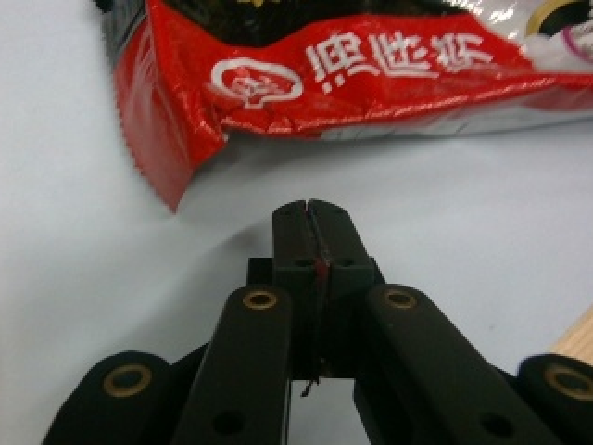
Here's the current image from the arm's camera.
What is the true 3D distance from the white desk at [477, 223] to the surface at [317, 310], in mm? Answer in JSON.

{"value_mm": 79}

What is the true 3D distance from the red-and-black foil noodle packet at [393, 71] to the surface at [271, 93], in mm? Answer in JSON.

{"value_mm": 37}

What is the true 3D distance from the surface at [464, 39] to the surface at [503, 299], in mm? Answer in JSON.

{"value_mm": 81}

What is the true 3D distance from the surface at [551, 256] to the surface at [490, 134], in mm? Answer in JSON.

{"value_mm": 46}

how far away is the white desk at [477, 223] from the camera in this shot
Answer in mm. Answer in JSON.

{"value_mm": 132}

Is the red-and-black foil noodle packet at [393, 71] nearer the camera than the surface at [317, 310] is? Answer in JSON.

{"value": false}

